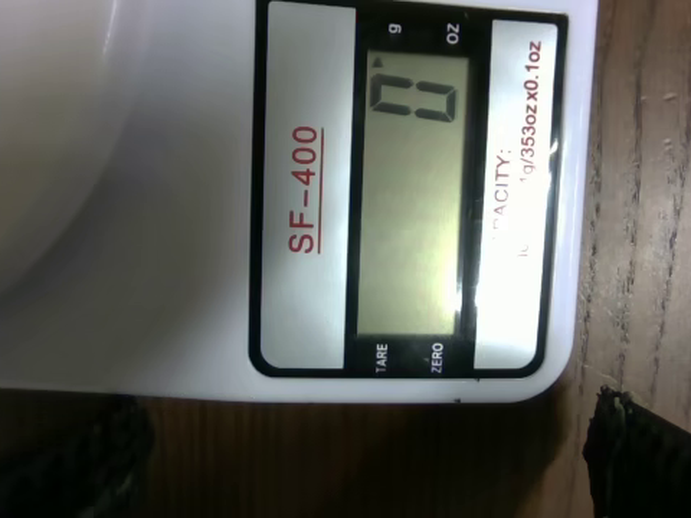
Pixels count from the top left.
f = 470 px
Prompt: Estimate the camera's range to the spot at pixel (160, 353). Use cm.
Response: 9.0 cm

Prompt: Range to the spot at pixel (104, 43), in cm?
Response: 7.5 cm

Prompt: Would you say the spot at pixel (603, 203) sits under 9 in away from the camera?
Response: yes

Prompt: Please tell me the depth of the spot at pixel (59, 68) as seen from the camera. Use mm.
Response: 76 mm

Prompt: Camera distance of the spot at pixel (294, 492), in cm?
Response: 11.0 cm

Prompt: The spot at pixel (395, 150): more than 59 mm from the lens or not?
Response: yes

